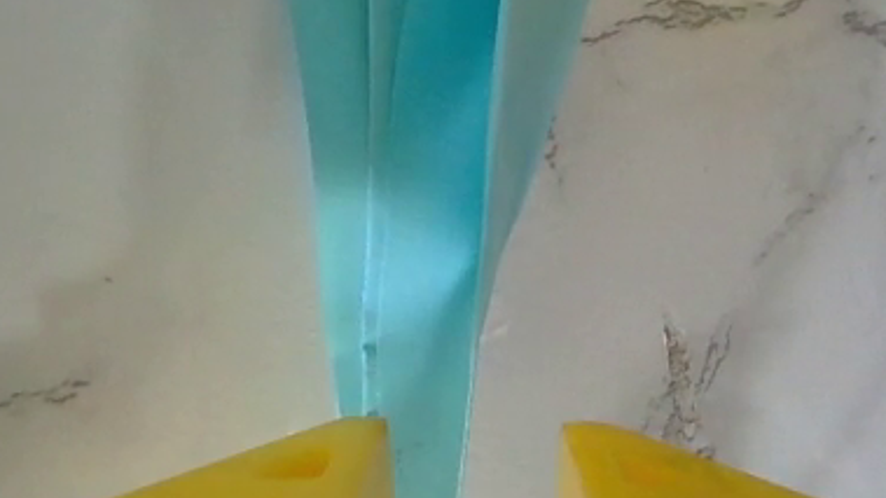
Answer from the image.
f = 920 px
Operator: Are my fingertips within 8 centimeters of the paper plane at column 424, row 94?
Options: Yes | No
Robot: Yes
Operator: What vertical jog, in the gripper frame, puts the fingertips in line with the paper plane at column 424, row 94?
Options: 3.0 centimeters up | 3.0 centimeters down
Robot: 3.0 centimeters up
